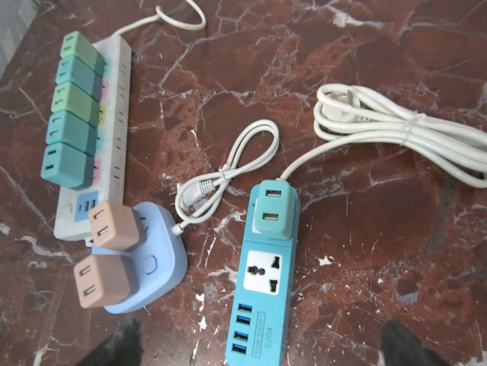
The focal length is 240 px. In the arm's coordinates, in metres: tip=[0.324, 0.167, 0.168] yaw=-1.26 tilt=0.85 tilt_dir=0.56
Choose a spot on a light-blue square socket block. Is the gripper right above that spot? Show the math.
Light-blue square socket block: pixel (256, 342)
Spot straight below the gripper: (299, 303)
Error right in the picture ≈ -0.035 m
Error up in the picture ≈ -0.028 m
Picture right, in the arm's axes = (cos(yaw), sin(yaw)) = (cos(-1.26), sin(-1.26)) = (0.306, -0.952)
Picture up, in the arm's axes = (-sin(yaw), cos(yaw)) = (0.952, 0.306)
Move = error right × picture right + error up × picture up = -0.035 × (0.306, -0.952) + (-0.028) × (0.952, 0.306) = (-0.037, 0.025) m
New position = tip + move = (0.324, 0.167) + (-0.037, 0.025) = (0.287, 0.192) m
Distance to move = √((-0.037)² + 0.025²) = 0.045 m
Lined up (within 0.02 m)? 0.045 ≥ 0.02, so no
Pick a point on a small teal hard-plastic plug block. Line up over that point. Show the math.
Small teal hard-plastic plug block: pixel (66, 165)
Spot straight below the gripper: (299, 303)
Error right in the picture ≈ -0.253 m
Error up in the picture ≈ 0.142 m
Picture right, in the arm's axes = (cos(yaw), sin(yaw)) = (cos(-1.26), sin(-1.26)) = (0.306, -0.952)
Picture up, in the arm's axes = (-sin(yaw), cos(yaw)) = (0.952, 0.306)
Move = error right × picture right + error up × picture up = -0.253 × (0.306, -0.952) + 0.142 × (0.952, 0.306) = (0.058, 0.284) m
New position = tip + move = (0.324, 0.167) + (0.058, 0.284) = (0.382, 0.451) m
Distance to move = √(0.058² + 0.284²) = 0.290 m
Lined up to begin with (within 0.02 m)? 0.290 ≥ 0.02, so no
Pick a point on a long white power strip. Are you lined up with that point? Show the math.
Long white power strip: pixel (76, 201)
Spot straight below the gripper: (299, 303)
Error right in the picture ≈ -0.274 m
Error up in the picture ≈ 0.114 m
Picture right, in the arm's axes = (cos(yaw), sin(yaw)) = (cos(-1.26), sin(-1.26)) = (0.306, -0.952)
Picture up, in the arm's axes = (-sin(yaw), cos(yaw)) = (0.952, 0.306)
Move = error right × picture right + error up × picture up = -0.274 × (0.306, -0.952) + 0.114 × (0.952, 0.306) = (0.025, 0.296) m
New position = tip + move = (0.324, 0.167) + (0.025, 0.296) = (0.349, 0.463) m
Distance to move = √(0.025² + 0.296²) = 0.297 m
Lined up (within 0.02 m)? 0.297 ≥ 0.02, so no
